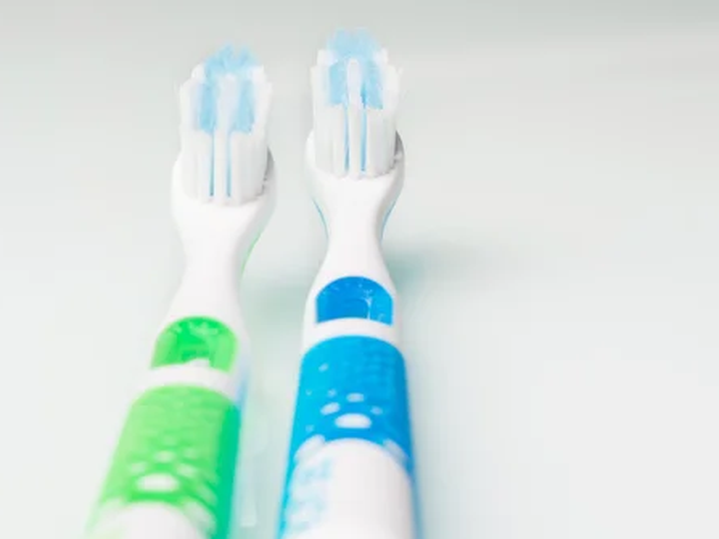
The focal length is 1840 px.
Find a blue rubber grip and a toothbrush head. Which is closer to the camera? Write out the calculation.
Blue rubber grip: pixel (388, 427), depth ≈ 23.9 cm
Toothbrush head: pixel (224, 155), depth ≈ 28.9 cm
Depths: 23.9 < 28.9
Answer: blue rubber grip
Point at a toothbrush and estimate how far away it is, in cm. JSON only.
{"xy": [351, 394], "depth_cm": 24.2}
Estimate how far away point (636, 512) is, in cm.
25.6
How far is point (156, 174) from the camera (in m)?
0.36
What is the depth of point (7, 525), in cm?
25.6
